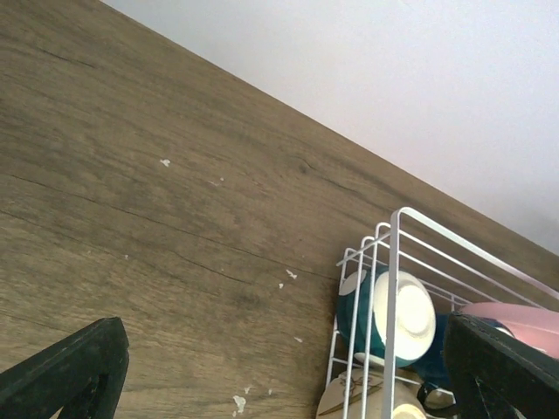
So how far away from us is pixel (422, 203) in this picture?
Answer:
around 22.3 inches
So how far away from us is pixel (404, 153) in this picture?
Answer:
around 21.2 inches
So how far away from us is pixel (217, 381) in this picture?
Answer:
around 12.3 inches
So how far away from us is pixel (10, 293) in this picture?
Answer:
around 10.1 inches
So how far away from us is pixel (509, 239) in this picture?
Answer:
around 26.7 inches
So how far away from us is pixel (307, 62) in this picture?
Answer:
around 16.5 inches
